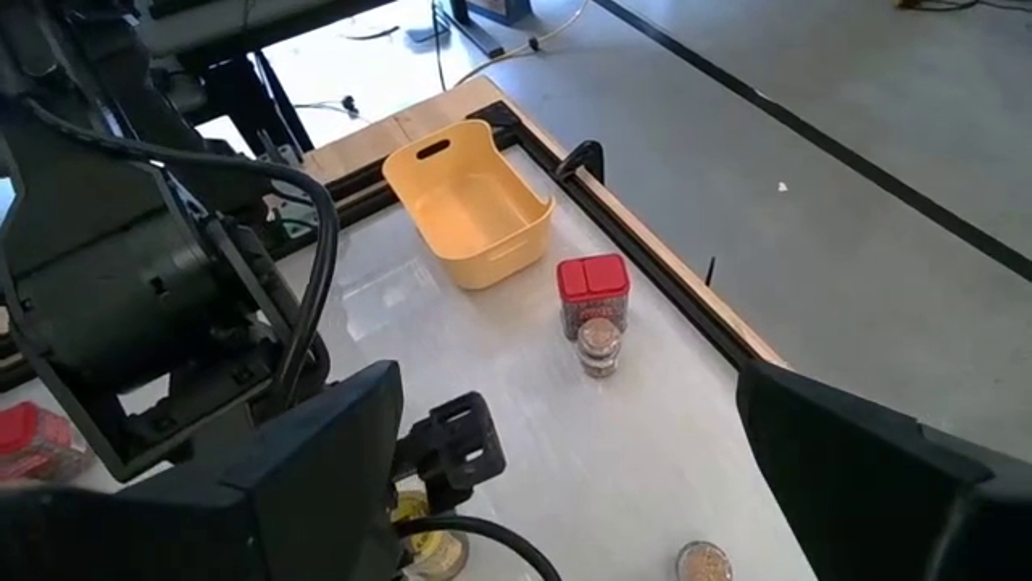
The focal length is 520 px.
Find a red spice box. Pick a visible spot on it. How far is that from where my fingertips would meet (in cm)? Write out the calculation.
Where the fingertips would meet: at (573, 380), depth ≈ 10.9 cm
Red spice box: at (592, 280), depth ≈ 49.5 cm
Ahead = object depth - fingertip depth = 49.5 - 10.9 = 38.6 cm
Right of the fingertips ≈ 5.6 cm
Down from the fingertips ≈ -2.9 cm
Total distance = √(ahead² + right² + down²) = √(38.6² + 5.6² + (-2.9)²) = 39.1 cm
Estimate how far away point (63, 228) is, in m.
0.191
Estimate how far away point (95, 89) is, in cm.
22.9
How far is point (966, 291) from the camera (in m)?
1.482
